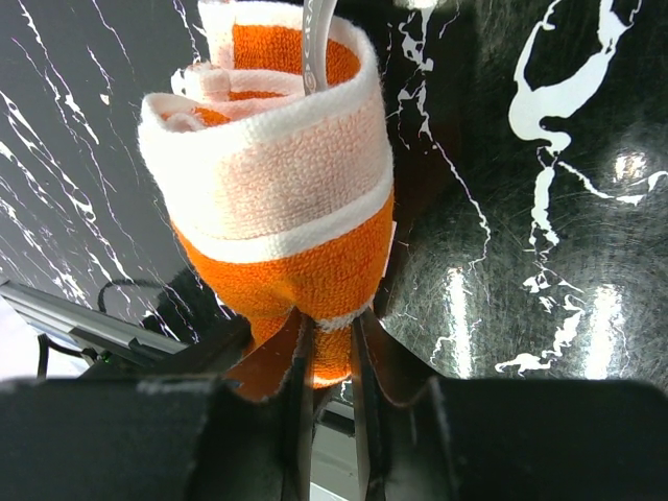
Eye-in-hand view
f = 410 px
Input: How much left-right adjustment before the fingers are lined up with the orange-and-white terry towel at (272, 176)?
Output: left: 1.3 cm
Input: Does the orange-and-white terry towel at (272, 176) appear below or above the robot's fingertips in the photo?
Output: above
